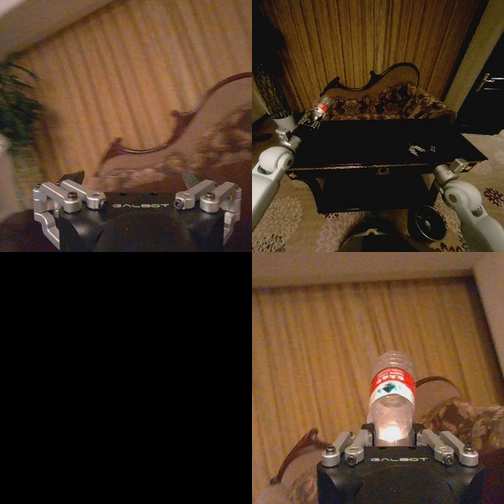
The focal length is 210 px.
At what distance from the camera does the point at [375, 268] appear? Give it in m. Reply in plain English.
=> Roughly 2.16 meters.
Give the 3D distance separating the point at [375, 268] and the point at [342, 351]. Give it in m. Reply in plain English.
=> 0.93 meters or so.
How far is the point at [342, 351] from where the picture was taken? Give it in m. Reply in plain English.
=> 2.24 meters or so.
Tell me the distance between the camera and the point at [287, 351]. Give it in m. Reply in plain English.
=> The point at [287, 351] sits about 2.09 meters away.
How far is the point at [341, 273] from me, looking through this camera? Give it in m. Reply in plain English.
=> I'd say 2.13 meters.
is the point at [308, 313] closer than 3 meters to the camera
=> yes
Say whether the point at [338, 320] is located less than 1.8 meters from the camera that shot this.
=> no
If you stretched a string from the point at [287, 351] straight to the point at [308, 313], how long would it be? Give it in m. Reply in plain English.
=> 0.47 meters
